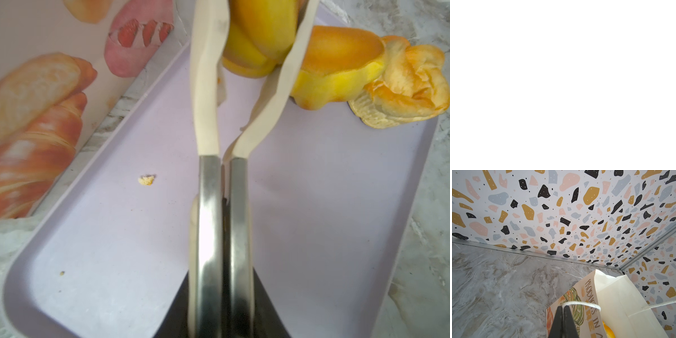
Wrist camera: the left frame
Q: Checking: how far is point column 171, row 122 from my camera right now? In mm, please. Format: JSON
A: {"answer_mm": 175}
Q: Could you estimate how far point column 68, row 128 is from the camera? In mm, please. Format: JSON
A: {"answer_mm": 133}
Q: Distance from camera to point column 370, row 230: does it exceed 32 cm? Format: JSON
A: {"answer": false}
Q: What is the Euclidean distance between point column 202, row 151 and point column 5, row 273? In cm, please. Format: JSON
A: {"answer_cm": 17.1}
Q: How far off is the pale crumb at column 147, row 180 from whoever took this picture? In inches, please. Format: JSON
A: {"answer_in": 6.3}
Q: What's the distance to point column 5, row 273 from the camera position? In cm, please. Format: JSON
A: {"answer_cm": 12.7}
